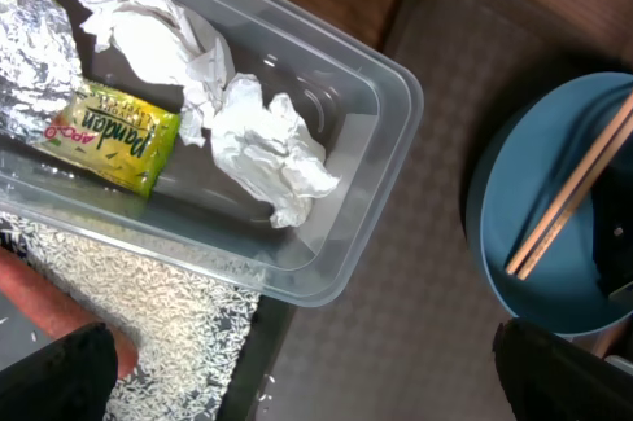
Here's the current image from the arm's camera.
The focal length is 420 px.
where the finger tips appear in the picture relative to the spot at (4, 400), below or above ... above
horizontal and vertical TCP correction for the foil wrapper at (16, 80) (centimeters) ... left 16; up 2
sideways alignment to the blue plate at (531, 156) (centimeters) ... right 19
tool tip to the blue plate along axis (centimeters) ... 25
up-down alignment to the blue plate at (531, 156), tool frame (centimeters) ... down 5
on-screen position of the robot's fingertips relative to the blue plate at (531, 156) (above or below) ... below
